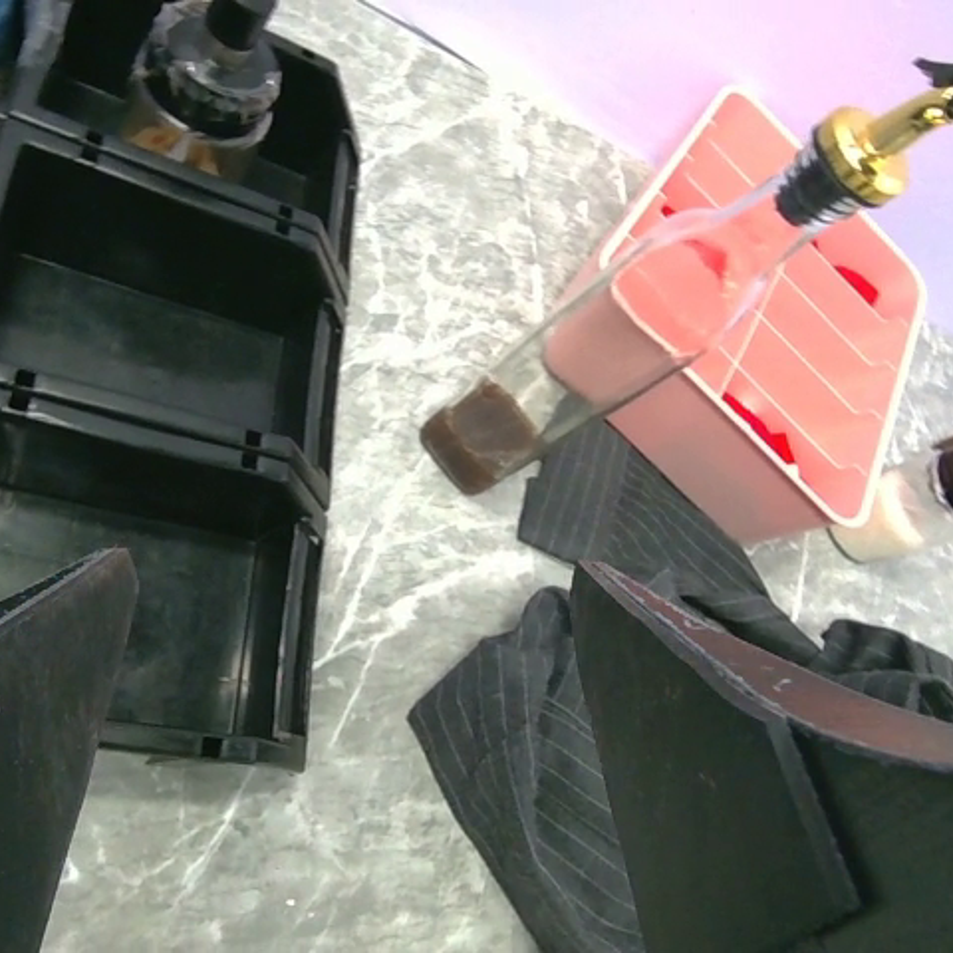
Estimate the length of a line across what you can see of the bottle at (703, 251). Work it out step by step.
Actual size ≈ 4.8 cm
Endpoints: (675, 214), (750, 311)
Size in the image = √((750 - 675)² + (311 - 214)²) = 123 px
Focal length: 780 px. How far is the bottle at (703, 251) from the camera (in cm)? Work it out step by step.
Distance from the camera = focal length · actual size / size in the image = 780 · 4.8 / 123 = 30.4 cm
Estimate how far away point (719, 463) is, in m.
0.492
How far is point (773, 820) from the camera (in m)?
0.072
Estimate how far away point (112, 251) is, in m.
0.379
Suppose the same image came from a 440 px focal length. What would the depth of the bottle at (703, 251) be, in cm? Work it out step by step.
Distance from the camera = focal length · actual size / size in the image = 440 · 4.8 / 123 = 17.2 cm
